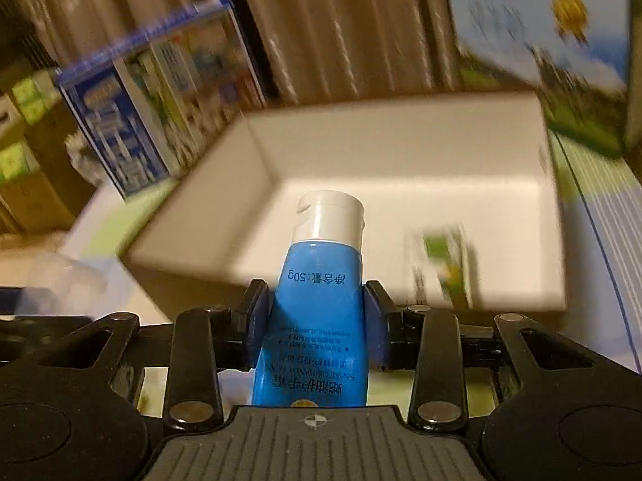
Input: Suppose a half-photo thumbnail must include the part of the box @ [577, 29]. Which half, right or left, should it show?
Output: right
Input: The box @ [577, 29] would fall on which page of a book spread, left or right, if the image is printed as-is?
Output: right
